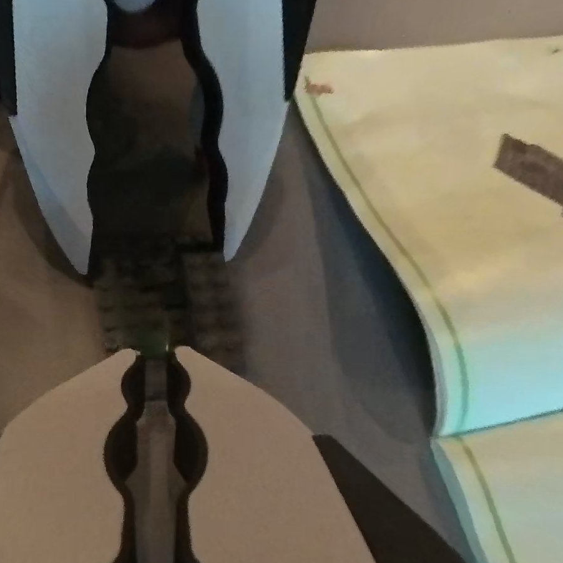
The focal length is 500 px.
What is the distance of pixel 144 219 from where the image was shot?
205 mm

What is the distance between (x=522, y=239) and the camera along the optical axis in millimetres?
230

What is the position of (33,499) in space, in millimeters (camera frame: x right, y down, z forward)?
(-39, 34, 68)

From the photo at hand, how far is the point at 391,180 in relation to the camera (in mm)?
241

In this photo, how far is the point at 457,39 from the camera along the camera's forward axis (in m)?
0.318

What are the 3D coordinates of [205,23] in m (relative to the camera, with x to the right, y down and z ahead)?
(-0.026, -0.073, 0.165)

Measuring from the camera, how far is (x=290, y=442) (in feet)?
0.304

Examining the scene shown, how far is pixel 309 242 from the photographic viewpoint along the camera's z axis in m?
0.223

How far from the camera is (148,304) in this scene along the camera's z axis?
182 millimetres

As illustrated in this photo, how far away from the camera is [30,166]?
15.7cm

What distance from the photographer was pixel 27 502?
0.068 meters
